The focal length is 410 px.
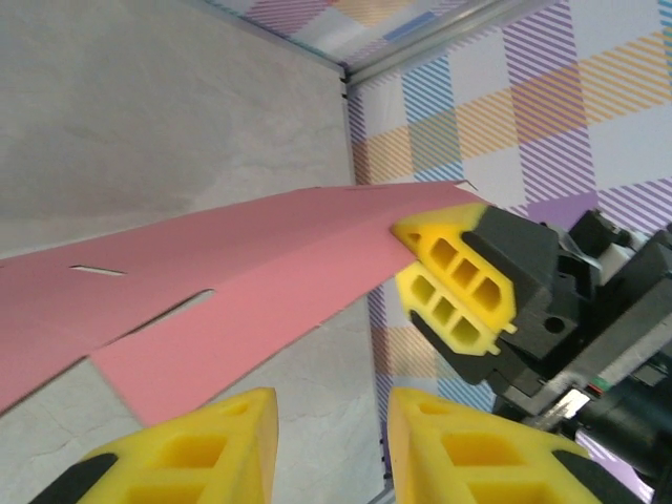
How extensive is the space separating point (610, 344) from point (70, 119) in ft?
1.476

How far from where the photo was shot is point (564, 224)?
56.5 centimetres

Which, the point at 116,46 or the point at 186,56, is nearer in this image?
the point at 116,46

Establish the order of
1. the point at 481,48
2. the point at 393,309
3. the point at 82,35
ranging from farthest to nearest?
1. the point at 393,309
2. the point at 481,48
3. the point at 82,35

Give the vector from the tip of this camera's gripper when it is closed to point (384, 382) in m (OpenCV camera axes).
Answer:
(0.101, 0.204, 0.670)

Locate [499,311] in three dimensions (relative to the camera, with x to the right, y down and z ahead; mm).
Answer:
(60, 21, 146)

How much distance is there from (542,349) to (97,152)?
419 mm

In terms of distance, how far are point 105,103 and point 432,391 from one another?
24.70 inches

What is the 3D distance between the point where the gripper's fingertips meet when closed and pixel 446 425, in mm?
29

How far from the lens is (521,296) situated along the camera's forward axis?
0.141m

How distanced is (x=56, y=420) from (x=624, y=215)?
66.0cm

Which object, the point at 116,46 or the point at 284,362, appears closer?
the point at 116,46

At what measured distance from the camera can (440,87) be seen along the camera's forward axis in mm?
678

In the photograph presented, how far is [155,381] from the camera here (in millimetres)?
89

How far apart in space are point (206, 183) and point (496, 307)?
0.413 m

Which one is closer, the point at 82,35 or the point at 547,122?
the point at 82,35

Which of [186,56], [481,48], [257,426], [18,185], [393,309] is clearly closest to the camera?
[257,426]

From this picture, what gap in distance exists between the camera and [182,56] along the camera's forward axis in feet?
1.591

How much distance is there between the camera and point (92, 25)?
412 mm

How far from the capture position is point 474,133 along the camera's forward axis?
64.4cm

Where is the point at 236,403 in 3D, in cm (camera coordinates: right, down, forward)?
(-1.8, 3.0, 8.1)

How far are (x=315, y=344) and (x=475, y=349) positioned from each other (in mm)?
456

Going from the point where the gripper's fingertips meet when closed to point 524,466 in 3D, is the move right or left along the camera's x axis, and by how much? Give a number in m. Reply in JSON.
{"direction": "right", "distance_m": 0.028}

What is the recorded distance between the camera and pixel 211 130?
50.4 centimetres

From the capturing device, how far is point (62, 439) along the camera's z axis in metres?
0.353

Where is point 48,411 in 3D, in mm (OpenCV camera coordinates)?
(-240, 135, 348)

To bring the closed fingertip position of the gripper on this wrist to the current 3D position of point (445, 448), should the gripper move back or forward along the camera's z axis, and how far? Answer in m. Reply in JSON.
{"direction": "back", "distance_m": 0.024}
